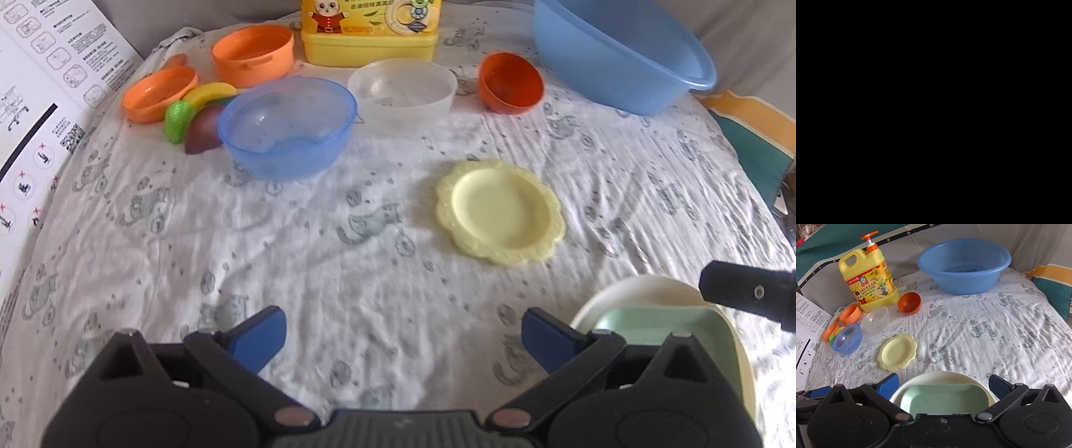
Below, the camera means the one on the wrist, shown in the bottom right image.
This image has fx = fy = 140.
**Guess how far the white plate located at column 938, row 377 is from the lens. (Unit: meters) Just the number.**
0.225

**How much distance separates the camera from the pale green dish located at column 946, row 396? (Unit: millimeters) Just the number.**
208

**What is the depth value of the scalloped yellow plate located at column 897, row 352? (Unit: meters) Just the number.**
0.311

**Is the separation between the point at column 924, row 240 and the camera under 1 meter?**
Yes.

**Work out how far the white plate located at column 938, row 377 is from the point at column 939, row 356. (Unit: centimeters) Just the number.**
5.9

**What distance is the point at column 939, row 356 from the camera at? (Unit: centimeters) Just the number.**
27.6

